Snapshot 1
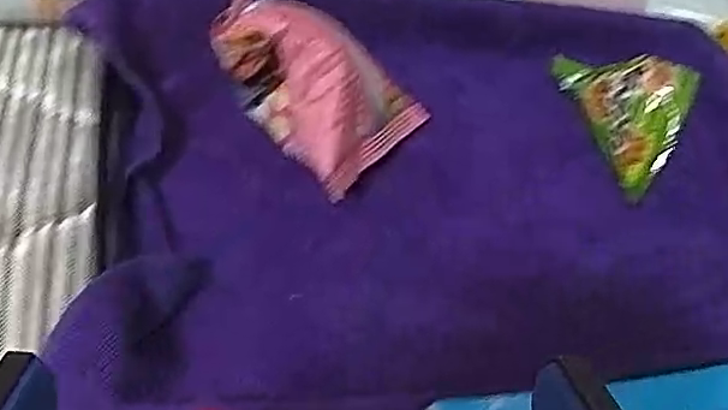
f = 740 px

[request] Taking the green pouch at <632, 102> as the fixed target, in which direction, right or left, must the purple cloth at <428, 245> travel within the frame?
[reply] right
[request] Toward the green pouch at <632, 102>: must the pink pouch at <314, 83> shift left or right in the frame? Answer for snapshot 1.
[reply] right
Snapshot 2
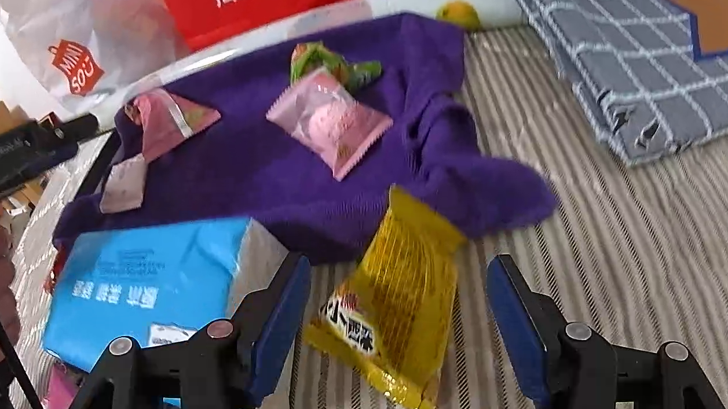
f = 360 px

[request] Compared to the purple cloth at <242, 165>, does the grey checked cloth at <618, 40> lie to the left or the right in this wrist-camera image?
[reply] right
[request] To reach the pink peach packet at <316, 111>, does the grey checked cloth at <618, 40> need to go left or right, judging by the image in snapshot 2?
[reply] left
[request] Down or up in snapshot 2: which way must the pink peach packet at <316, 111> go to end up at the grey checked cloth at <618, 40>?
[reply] up
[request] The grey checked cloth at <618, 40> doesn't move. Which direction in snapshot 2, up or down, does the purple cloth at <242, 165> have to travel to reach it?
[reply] up
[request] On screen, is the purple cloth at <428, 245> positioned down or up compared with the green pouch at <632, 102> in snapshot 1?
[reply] down
